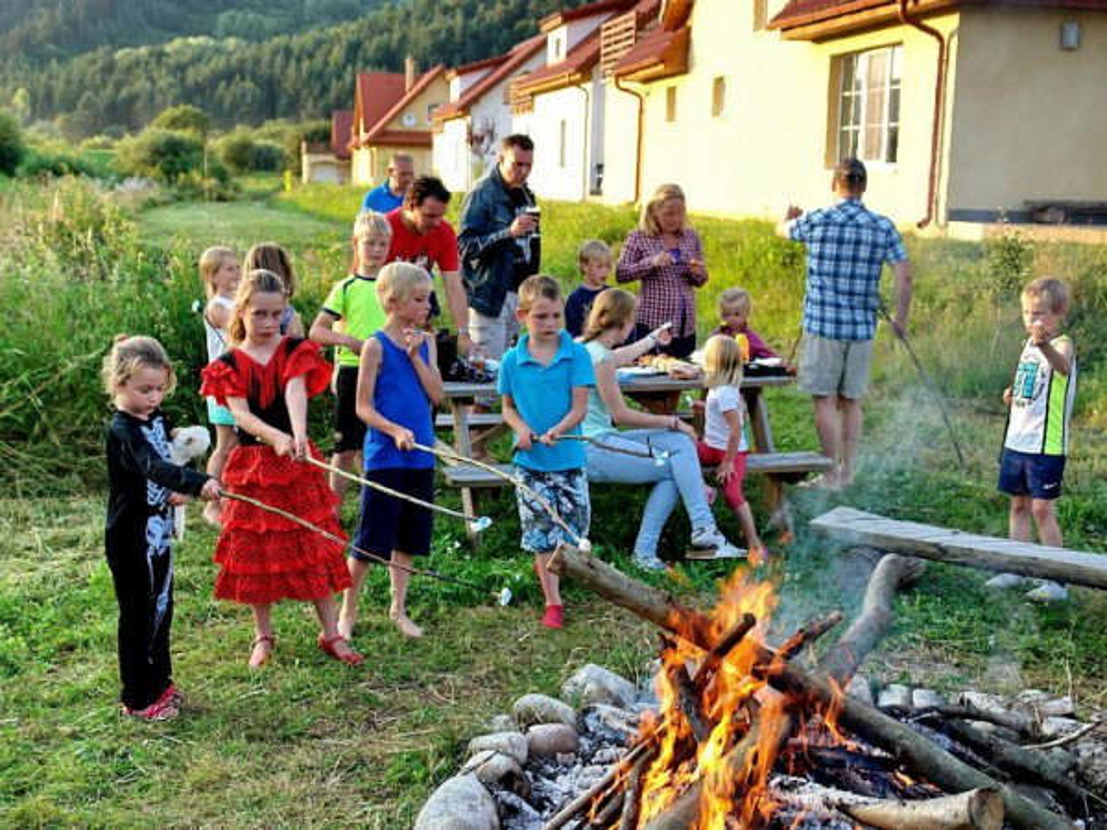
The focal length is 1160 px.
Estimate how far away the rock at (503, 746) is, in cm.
382.8
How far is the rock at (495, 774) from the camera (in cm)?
361.1
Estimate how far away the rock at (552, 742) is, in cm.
389.3
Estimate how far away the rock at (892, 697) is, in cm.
430.1
